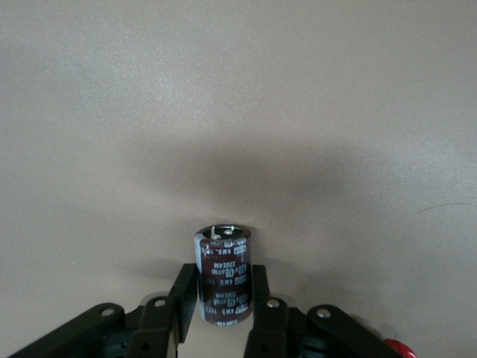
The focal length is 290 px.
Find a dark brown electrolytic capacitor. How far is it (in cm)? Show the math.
Pixel: (223, 257)
Endpoints: (222, 224), (224, 326)
Apparent size = √((224 - 222)² + (326 - 224)²) = 102 px
True size ≈ 5.3 cm
Distance = focal length × true size / apparent size = 290 × 5.3 / 102 = 15.1 cm
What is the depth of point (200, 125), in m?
0.161
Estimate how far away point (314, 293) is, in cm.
17.8
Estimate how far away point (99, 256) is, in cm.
17.3
